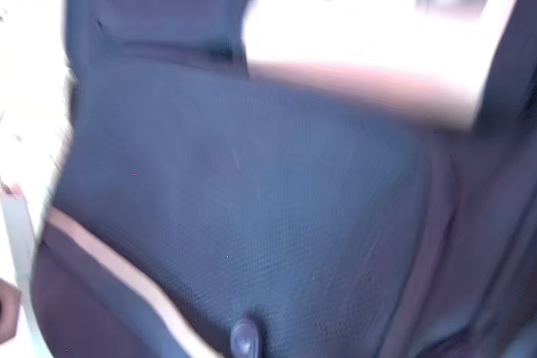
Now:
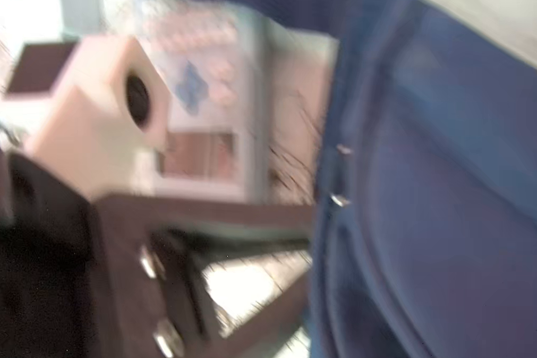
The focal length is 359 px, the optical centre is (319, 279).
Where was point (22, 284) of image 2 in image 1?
moved
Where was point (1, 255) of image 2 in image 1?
moved
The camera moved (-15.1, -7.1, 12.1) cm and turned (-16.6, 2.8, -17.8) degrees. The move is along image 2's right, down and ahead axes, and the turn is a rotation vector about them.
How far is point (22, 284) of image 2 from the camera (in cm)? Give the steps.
In image 1: it moved, so can't triangulate
Depth by eye ≈ 7.8 cm
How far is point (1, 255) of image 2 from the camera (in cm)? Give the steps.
In image 1: it moved, so can't triangulate
Depth by eye ≈ 7.6 cm
